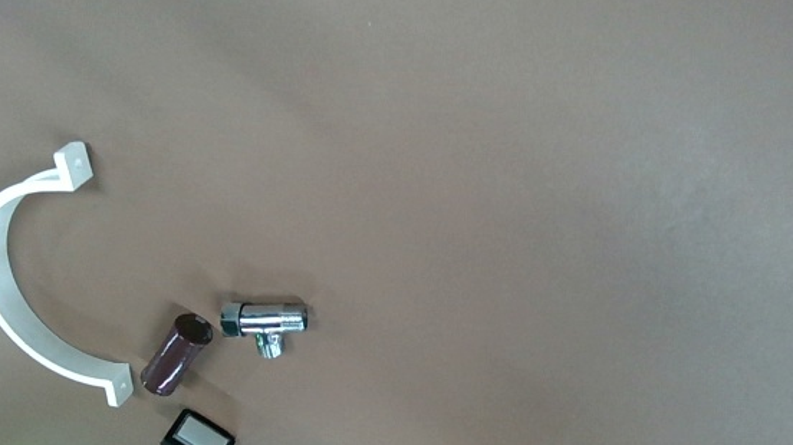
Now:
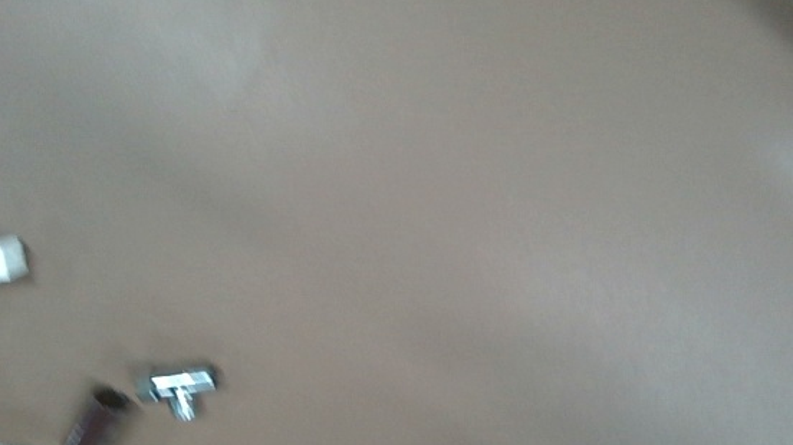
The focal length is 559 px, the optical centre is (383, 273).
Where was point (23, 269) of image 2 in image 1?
[88, 177]
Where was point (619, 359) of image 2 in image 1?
[778, 349]
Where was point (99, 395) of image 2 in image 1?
[180, 322]
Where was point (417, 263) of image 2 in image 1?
[557, 216]
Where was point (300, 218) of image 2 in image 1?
[420, 148]
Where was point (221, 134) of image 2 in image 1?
[328, 28]
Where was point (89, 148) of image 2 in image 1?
[160, 34]
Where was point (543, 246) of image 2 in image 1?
[723, 211]
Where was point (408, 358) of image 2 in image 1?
[526, 319]
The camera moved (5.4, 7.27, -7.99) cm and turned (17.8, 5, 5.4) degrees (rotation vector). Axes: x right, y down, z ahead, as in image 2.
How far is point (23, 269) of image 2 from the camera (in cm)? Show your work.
In image 1: (88, 177)
Lens distortion: small
Without the rotation = (88, 177) rotated by (-17.8, -5, -5.4) degrees = (21, 384)
Parallax in y = 384 − 269 = 115 px
Pixels from centre = 384 − 273 = 111 px
Depth = (focal length × move down − pixels from centre × move ahead) / parallax = (559 × 7.27 − 111 × (-7.99)) / 115 = (4063.93 − (-886.89)) / 115 = 4950.82 / 115 = 43.1 cm
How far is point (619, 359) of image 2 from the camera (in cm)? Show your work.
In image 1: (778, 349)
Lens distortion: small
Without the rotation = (778, 349) rotated by (-17.8, -5, -5.4) degrees = (751, 491)
Parallax in x = 751 − 619 = 132 px
Pixels from centre = 751 − 383 = 368 px
Depth = (focal length × move right − pixels from centre × move ahead) / parallax = (559 × 5.4 − 368 × (-7.99)) / 132 = (3018.6 − (-2940.32)) / 132 = 5958.92 / 132 = 45.1 cm
